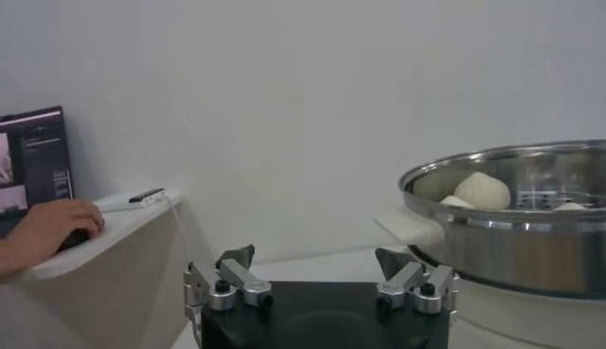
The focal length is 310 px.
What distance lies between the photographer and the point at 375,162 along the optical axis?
686 mm

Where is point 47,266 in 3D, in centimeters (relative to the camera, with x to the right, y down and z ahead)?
(-34.1, 11.9, 40.9)

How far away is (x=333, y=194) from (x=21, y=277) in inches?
21.24

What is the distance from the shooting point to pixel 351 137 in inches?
26.74

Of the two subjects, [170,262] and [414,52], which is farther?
[170,262]

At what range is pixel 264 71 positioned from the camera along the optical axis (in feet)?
2.190

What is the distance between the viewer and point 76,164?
74.0 cm

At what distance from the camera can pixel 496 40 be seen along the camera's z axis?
619mm

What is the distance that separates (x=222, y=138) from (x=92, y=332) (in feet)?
2.189

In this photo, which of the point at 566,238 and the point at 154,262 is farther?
the point at 154,262

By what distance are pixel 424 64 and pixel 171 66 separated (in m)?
0.541

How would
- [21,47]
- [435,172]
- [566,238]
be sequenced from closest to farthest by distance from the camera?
[566,238]
[435,172]
[21,47]

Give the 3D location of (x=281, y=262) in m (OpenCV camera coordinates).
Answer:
(-0.054, 0.204, 0.736)

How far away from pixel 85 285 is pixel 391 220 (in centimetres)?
84.9

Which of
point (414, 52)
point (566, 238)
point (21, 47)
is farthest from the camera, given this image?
point (21, 47)

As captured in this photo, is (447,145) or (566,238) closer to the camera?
(566,238)

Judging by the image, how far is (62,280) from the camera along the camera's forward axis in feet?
2.673

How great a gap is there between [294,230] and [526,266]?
1.680 ft

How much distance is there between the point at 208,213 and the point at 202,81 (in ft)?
0.994

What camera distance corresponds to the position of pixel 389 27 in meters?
0.631

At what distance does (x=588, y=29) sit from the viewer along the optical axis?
59.8cm

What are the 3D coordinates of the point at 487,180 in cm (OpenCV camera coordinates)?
(26.0, 0.7, 44.1)

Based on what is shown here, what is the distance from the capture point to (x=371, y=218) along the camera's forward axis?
0.710 m
